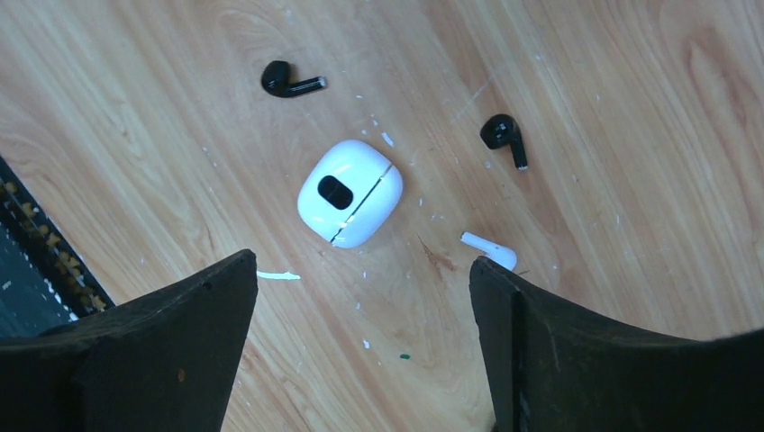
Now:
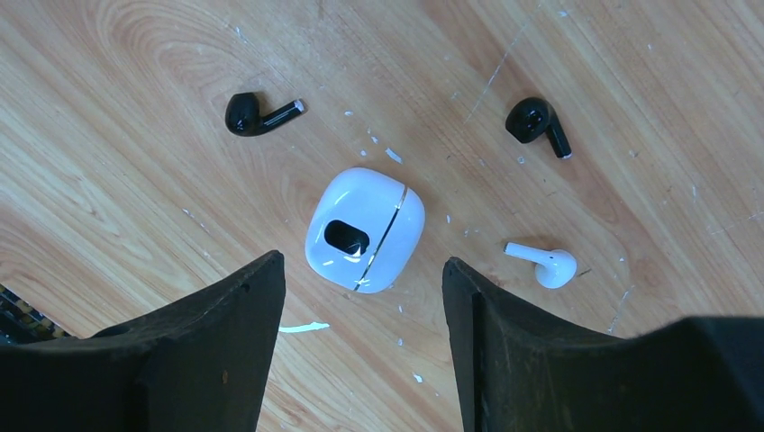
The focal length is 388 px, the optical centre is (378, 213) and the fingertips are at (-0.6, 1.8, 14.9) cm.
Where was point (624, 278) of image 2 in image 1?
[554, 284]
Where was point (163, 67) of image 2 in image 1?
[221, 27]
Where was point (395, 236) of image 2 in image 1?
[373, 202]
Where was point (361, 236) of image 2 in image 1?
[346, 193]
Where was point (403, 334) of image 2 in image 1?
[362, 299]
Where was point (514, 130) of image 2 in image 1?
[486, 137]
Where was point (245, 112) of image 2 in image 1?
[278, 75]
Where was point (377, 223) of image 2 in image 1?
[360, 185]
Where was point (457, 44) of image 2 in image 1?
[454, 62]
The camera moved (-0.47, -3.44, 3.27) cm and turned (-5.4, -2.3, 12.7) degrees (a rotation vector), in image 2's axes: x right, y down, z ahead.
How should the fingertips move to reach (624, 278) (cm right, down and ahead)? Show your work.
In image 1: (554, 284)
Lens distortion: small
Corrected for the turn = (554, 284) rotated by (5.4, 2.3, -12.7) degrees = (579, 206)
Shift in y = 206 - 278 = -72 px
Pixels from centre = 206 - 213 = -7 px
Depth = (focal length × move down - pixels from centre × move ahead) / shift = (388 × (-3.44) - (-7) × 3.27) / (-72) = (-1334.72 - (-22.89)) / (-72) = -1311.83 / (-72) = 18.2 cm
Right of the camera ≈ 11.7 cm
Down from the camera ≈ 3.1 cm
From the fingertips = (right, down, depth) - fingertips = (11.7, 3.1, 18.2) - (-0.6, 1.8, 14.9) = (12.3, 1.3, 3.3) cm
Between the fingers? no
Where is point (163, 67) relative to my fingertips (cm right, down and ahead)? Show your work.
In image 1: (221, 27)
Lens distortion: small
Corrected for the turn = (221, 27) rotated by (5.4, 2.3, -12.7) degrees = (190, 23)
Shift in y = 23 - 67 = -44 px
Pixels from centre = 23 - 213 = -190 px
Depth = (focal length × move down - pixels from centre × move ahead) / shift = (388 × (-3.44) - (-190) × 3.27) / (-44) = (-1334.72 - (-621.3)) / (-44) = -713.42 / (-44) = 16.2 cm
Right of the camera ≈ -9.1 cm
Down from the camera ≈ -6.2 cm
From the fingertips = (right, down, depth) - fingertips = (-9.1, -6.2, 16.2) - (-0.6, 1.8, 14.9) = (-8.5, -8.0, 1.3) cm
Between the fingers? no
